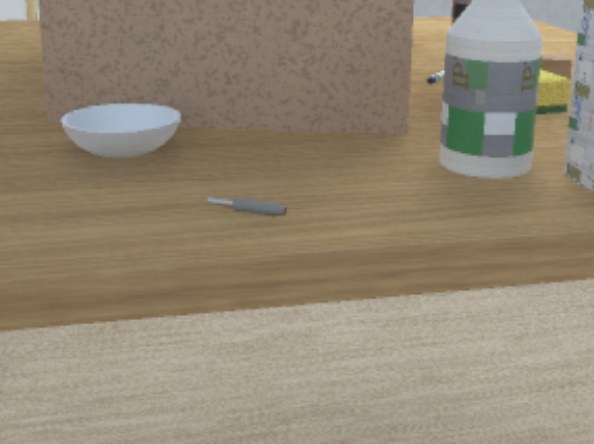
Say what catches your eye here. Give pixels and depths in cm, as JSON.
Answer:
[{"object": "bowl", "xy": [121, 121], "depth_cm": 62.7}, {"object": "bottle", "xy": [491, 84], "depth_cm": 52.5}]

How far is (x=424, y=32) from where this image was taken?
1.173 metres

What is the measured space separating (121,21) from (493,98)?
0.997ft

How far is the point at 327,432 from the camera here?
1.695m

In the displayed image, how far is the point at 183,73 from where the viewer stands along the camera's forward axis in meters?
0.647

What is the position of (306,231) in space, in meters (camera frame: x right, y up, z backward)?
(0.005, -0.005, -0.462)

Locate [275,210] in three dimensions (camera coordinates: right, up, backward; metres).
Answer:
(-0.013, 0.008, -0.477)

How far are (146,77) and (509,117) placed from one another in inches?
11.66

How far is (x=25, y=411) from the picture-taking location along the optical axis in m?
1.767

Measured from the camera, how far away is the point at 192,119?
0.661 m

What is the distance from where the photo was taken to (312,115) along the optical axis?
0.650m

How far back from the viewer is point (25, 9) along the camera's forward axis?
2.144 meters

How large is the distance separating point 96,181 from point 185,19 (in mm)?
168

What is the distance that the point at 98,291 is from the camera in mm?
419
